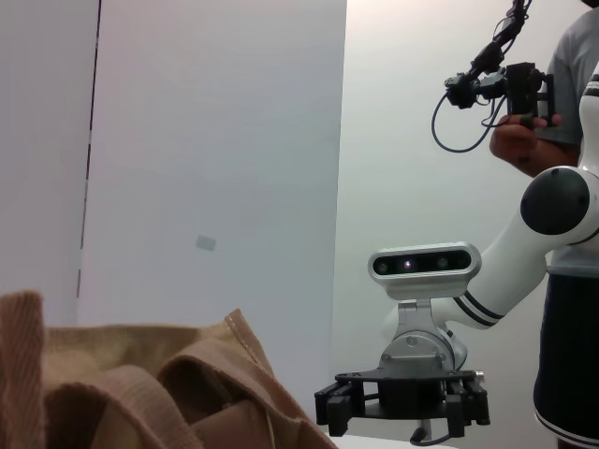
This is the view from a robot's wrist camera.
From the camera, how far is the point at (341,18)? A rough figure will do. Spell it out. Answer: Nine hundred two millimetres.
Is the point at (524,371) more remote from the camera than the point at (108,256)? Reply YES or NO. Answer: YES.
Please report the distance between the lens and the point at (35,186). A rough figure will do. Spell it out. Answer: Eight hundred twelve millimetres.
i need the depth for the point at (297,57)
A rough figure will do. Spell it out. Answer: Nine hundred five millimetres.
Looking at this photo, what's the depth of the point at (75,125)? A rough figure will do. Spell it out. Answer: Eight hundred ninety-six millimetres.
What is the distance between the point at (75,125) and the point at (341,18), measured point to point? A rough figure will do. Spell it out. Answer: Four hundred forty-nine millimetres.
